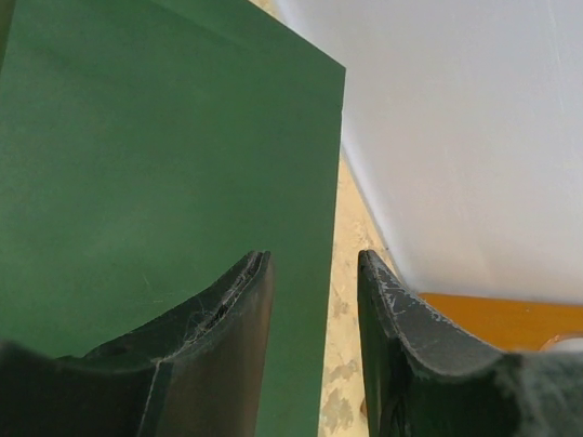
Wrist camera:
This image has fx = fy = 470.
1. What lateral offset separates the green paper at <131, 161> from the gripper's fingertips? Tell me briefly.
It's 9.3 centimeters to the left.
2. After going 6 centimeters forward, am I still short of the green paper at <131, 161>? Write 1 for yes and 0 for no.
1
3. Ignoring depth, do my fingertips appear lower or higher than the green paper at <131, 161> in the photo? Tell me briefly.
In the photo, the fingertips appear lower than the green paper at <131, 161>.
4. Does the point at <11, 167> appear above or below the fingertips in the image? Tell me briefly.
The point at <11, 167> appears above the fingertips in the image.
